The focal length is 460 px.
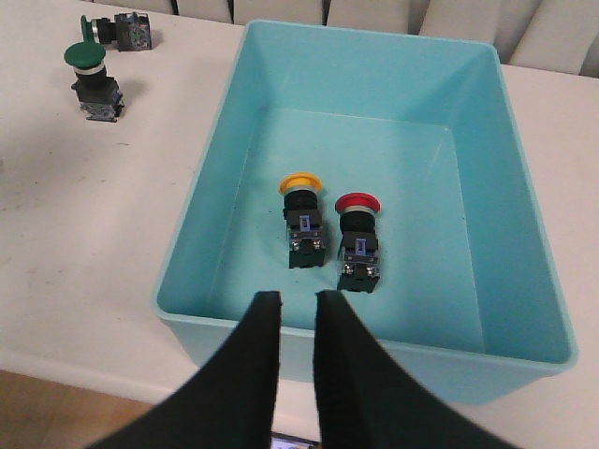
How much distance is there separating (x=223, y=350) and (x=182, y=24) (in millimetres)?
617

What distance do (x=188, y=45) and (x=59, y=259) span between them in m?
0.328

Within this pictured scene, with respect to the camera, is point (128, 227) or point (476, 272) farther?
point (128, 227)

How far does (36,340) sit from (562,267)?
1.438 feet

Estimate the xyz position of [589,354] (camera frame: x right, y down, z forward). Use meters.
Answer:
(0.228, 0.110, 0.362)

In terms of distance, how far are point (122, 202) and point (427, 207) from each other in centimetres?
28.7

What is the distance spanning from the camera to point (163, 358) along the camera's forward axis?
34.4cm

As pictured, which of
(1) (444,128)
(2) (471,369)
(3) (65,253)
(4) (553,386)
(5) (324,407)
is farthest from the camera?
(1) (444,128)

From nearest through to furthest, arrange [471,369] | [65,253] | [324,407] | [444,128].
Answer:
[324,407]
[471,369]
[65,253]
[444,128]

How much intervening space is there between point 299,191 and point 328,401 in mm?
307

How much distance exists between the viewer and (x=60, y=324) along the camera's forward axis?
35.7cm

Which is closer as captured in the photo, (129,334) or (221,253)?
(129,334)

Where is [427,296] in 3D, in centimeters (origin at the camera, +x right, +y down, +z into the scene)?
(10.6, 6.7, 37.6)

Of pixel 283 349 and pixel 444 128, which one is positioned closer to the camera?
pixel 283 349

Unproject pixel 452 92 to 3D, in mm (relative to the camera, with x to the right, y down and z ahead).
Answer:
(160, -125, 476)

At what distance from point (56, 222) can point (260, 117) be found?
0.227 m

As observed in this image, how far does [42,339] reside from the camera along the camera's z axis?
34.9 cm

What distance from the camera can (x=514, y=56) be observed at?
0.589m

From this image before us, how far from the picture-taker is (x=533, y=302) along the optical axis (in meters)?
0.295

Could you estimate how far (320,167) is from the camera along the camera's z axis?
1.520ft

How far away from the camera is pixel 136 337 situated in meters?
0.353

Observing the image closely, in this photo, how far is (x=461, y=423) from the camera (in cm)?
6.2

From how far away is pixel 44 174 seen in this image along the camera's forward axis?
44.9 centimetres
